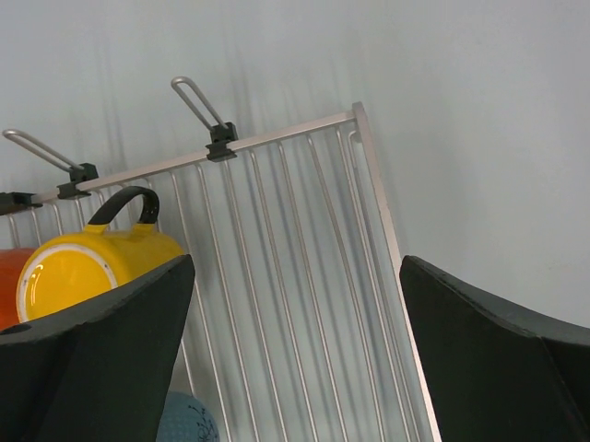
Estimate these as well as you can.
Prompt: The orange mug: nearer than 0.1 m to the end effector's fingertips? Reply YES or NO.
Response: NO

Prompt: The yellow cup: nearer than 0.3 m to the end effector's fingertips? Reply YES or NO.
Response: YES

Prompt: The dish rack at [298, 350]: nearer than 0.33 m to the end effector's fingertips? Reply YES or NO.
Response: YES

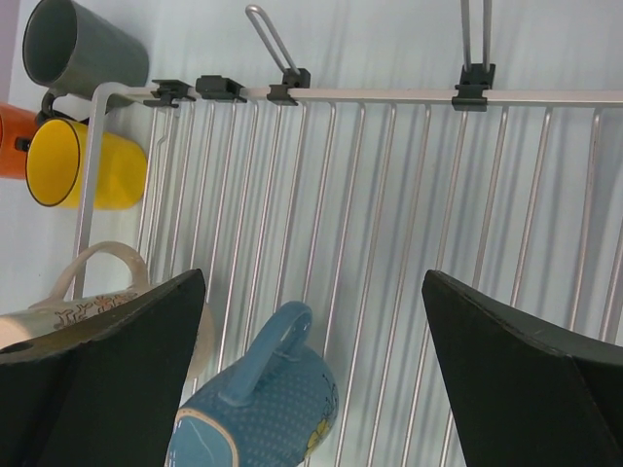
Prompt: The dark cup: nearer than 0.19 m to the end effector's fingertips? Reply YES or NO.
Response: NO

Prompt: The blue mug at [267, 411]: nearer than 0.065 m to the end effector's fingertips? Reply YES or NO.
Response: NO

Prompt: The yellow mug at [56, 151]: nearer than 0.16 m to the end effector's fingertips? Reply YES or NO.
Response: NO

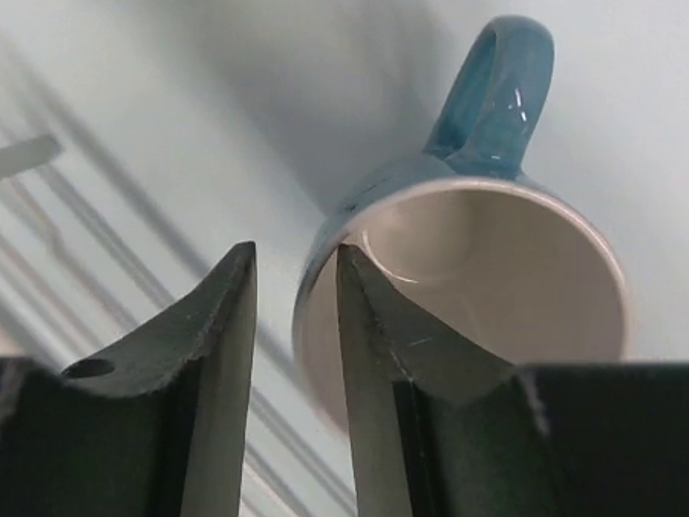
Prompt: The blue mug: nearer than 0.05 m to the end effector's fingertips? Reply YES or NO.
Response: NO

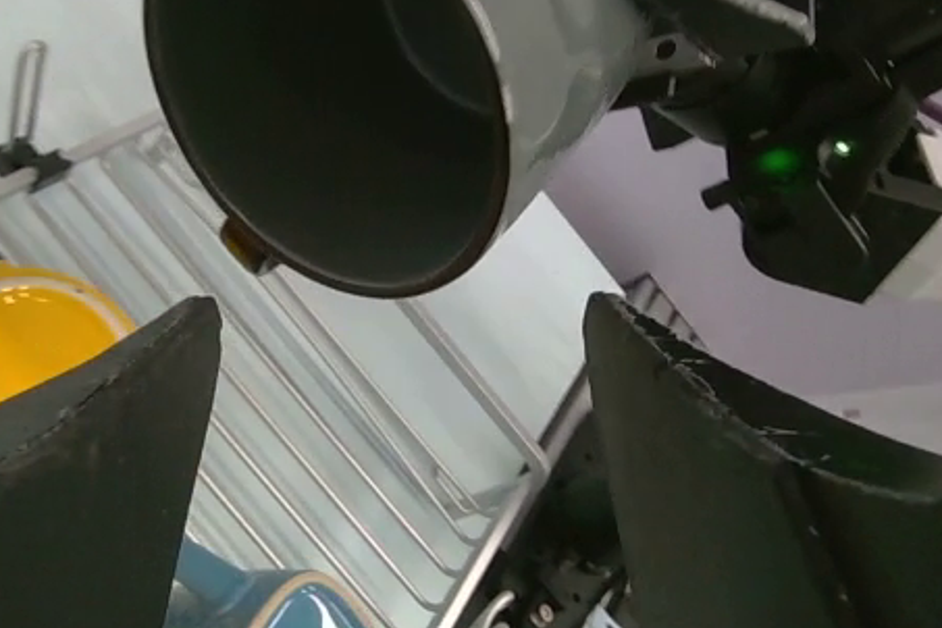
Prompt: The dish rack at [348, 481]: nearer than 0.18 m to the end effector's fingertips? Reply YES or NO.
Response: NO

